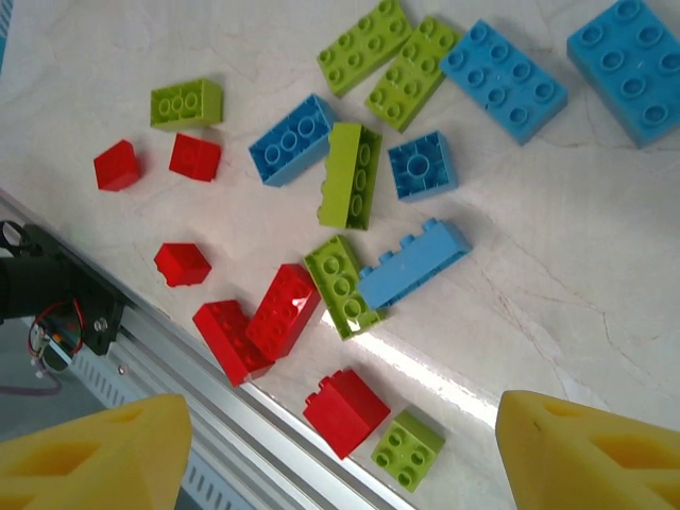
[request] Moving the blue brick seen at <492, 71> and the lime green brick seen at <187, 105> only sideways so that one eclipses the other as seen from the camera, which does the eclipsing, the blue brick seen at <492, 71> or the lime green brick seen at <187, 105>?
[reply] The blue brick
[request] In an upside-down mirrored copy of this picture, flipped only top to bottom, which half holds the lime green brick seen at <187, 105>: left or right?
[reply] Left
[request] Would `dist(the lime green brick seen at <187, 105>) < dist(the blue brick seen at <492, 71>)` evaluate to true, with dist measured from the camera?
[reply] No
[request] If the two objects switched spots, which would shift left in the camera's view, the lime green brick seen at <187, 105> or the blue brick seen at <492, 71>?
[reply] The blue brick
